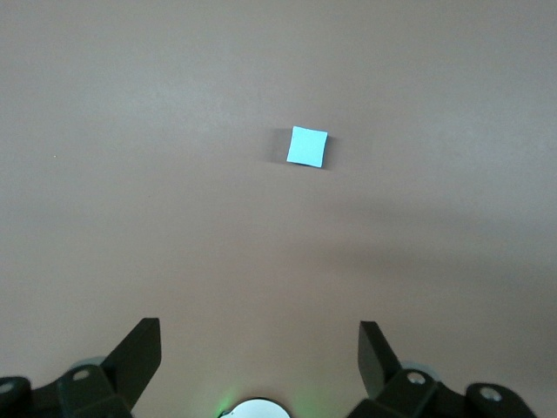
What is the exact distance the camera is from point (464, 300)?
0.670 metres

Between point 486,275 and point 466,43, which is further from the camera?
point 486,275

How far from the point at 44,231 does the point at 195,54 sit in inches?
18.23

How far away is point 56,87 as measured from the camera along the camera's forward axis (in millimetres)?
627

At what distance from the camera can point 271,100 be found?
0.618 metres

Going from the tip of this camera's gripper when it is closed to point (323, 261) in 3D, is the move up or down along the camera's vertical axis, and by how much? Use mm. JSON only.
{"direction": "down", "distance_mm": 34}

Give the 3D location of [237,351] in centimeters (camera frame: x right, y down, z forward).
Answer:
(-9.3, 29.2, 70.8)

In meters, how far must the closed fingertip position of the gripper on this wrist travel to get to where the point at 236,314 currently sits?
0.556

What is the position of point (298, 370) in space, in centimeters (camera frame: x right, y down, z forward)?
(3.6, 33.4, 71.0)

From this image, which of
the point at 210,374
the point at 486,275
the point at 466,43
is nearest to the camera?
the point at 466,43

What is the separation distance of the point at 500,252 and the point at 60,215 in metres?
0.873

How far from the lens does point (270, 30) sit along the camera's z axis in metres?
0.597

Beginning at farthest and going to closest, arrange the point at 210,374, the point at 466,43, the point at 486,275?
the point at 210,374, the point at 486,275, the point at 466,43

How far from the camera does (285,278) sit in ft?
2.218

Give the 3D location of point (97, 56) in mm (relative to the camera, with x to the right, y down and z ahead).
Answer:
(-337, -288, 615)

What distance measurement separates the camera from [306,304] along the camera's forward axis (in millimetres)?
684

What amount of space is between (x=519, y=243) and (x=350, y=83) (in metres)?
0.447

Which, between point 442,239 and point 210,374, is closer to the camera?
point 442,239

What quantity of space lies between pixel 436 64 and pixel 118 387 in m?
0.669

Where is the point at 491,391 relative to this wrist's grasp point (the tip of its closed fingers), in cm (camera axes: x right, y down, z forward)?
(7.1, -1.1, -6.8)

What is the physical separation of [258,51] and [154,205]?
349 mm

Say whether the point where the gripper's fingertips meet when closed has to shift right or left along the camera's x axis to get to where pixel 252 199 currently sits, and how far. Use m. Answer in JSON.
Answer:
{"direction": "left", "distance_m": 0.044}

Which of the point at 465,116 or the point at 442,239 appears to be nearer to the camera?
the point at 465,116

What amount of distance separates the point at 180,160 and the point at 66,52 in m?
0.283

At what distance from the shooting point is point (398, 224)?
649 millimetres

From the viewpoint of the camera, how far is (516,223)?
640 mm

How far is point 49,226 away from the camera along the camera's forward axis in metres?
0.675
